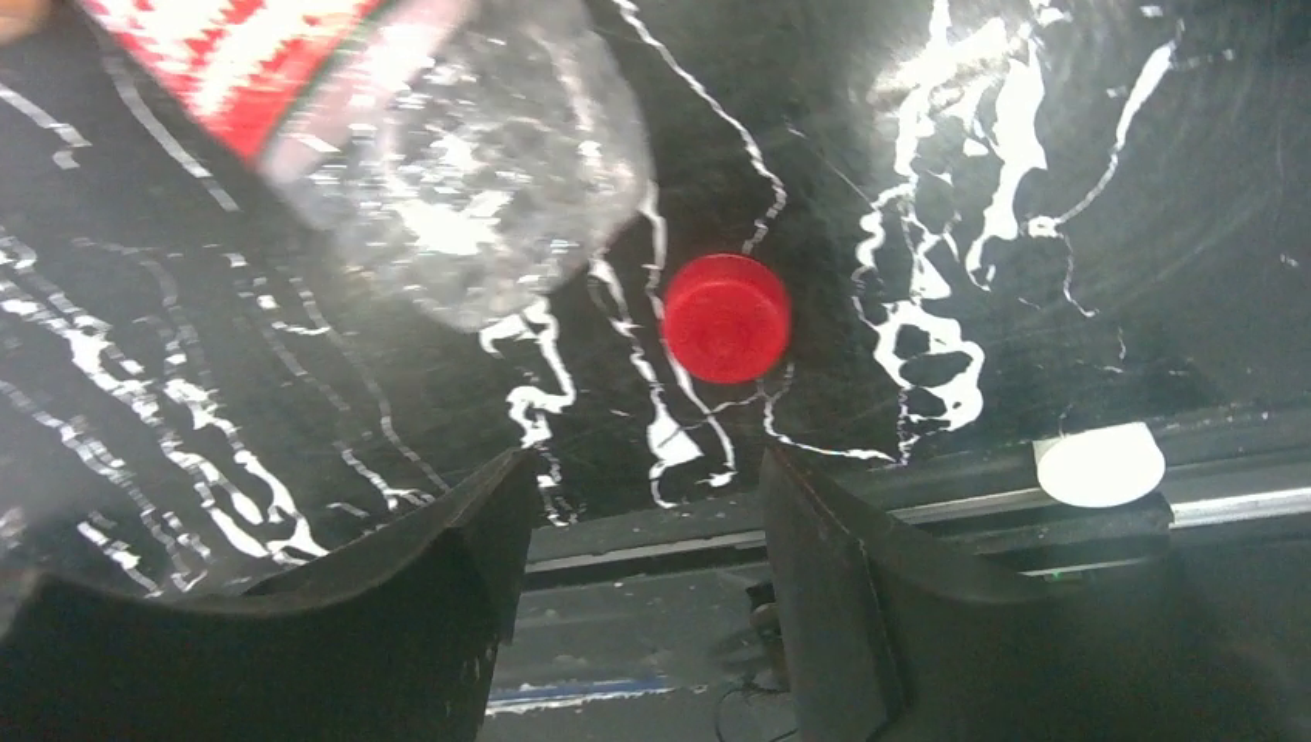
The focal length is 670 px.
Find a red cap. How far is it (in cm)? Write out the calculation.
Pixel: (725, 328)
Endpoints: (725, 254), (725, 382)
Span in pixels = 382 - 254 = 128 px
Physical span: about 3.3 cm
Distance from the camera = focal length * physical span / span in pixels = 670 * 3.3 / 128 = 17.3 cm
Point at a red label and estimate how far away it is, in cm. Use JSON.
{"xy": [234, 53], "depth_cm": 9.2}
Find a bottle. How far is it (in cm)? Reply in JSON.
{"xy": [430, 116], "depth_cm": 15.6}
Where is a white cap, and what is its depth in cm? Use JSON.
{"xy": [1099, 464], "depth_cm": 18.6}
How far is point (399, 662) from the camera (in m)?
0.072
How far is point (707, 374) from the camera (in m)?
0.174
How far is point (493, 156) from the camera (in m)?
0.159
